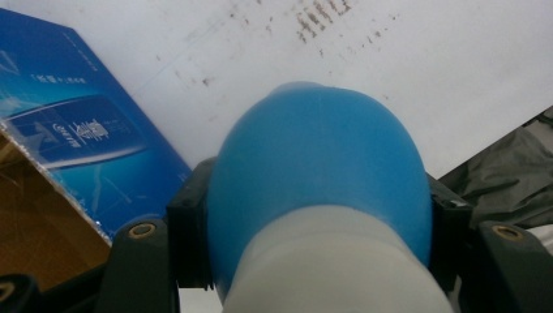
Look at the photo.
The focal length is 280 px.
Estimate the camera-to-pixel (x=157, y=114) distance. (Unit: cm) 32.5
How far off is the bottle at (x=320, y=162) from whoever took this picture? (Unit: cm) 7.1
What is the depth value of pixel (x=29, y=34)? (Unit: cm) 23.3
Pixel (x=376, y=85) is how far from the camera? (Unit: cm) 31.4
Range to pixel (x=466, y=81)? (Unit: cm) 31.0
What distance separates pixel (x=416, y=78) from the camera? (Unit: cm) 31.1
